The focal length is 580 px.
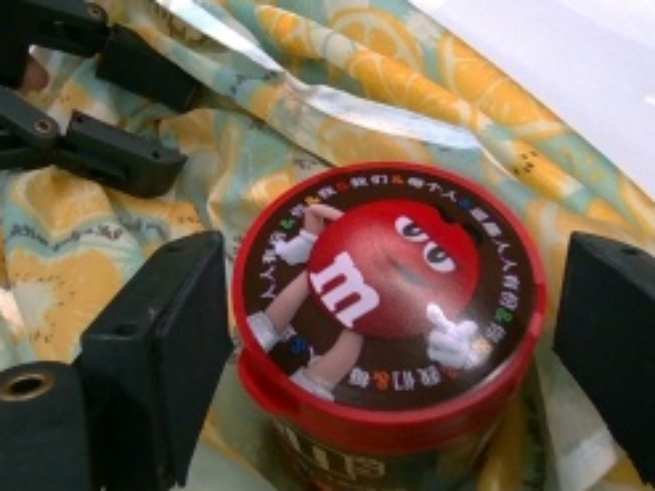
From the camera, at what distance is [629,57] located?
26.7cm

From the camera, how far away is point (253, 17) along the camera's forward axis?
7.87 inches

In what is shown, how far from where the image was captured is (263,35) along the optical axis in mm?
199

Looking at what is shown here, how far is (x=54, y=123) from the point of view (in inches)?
7.26

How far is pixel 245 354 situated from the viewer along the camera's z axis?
0.092 metres

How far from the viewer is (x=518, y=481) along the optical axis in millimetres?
134

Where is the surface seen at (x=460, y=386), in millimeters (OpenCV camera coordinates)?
(24, 25, 102)

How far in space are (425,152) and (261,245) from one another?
2.21 inches

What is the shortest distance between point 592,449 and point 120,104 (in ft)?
0.690

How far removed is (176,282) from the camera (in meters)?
0.082

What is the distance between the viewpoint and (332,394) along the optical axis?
10.3 cm

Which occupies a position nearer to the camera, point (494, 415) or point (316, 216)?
point (494, 415)

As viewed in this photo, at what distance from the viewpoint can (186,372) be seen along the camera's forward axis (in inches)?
3.13

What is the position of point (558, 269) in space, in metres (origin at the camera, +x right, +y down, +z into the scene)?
(0.050, 0.005, 0.122)

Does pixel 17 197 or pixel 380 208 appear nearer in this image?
pixel 380 208

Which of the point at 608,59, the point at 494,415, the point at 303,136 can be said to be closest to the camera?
the point at 494,415

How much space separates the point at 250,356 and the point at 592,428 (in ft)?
0.223

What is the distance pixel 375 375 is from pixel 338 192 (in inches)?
1.73

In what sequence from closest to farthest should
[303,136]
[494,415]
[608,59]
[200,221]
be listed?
[494,415]
[303,136]
[200,221]
[608,59]

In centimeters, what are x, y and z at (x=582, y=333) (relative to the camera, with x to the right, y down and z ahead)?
(4.1, 1.4, 9.1)

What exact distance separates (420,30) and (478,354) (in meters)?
0.108
